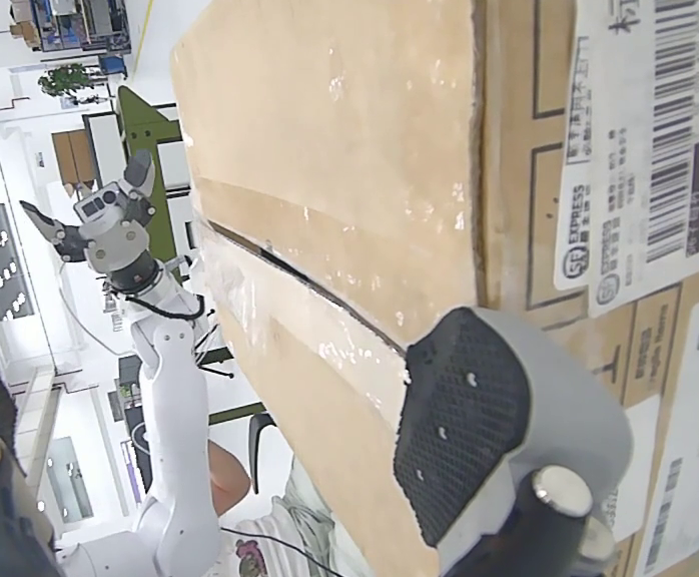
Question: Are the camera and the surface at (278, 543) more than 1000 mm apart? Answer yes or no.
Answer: no

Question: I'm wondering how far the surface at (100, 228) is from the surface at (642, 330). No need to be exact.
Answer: It comes to 497 mm.

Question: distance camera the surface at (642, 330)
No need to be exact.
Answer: Roughly 123 mm.

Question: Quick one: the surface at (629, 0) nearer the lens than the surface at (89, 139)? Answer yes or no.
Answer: yes

